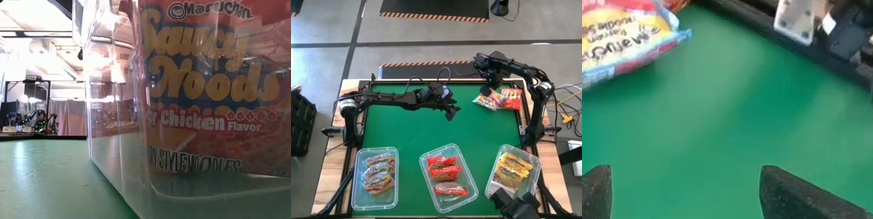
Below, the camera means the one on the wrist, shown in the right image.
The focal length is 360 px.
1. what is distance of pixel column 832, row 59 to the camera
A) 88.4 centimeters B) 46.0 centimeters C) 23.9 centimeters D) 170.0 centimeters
B
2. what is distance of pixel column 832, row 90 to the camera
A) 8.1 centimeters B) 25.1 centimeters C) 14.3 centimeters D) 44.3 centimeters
D
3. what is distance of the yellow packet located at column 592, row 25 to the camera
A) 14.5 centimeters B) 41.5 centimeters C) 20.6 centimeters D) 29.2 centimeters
D
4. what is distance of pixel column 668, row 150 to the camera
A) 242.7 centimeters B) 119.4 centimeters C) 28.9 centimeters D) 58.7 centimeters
C
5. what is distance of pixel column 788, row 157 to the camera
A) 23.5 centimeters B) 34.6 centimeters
B
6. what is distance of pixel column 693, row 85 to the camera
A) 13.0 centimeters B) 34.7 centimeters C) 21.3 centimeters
B
